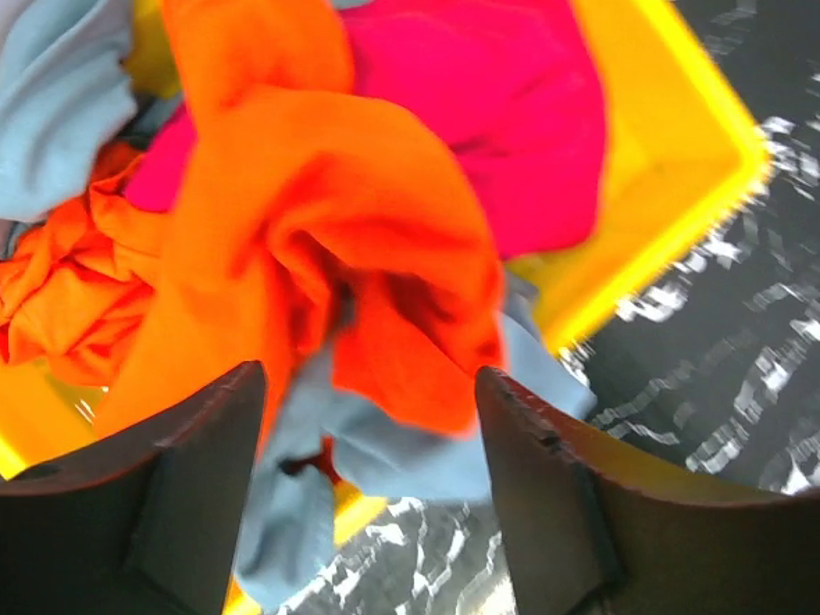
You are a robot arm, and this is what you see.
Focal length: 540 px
1. To hold on to the part of the yellow plastic bin at (685, 142) with a single half-width crop, which side should I cut away, left or right?
left
2. If the centre marker had to be moved to sit on the yellow plastic bin at (685, 142), should the marker go right or left?
right
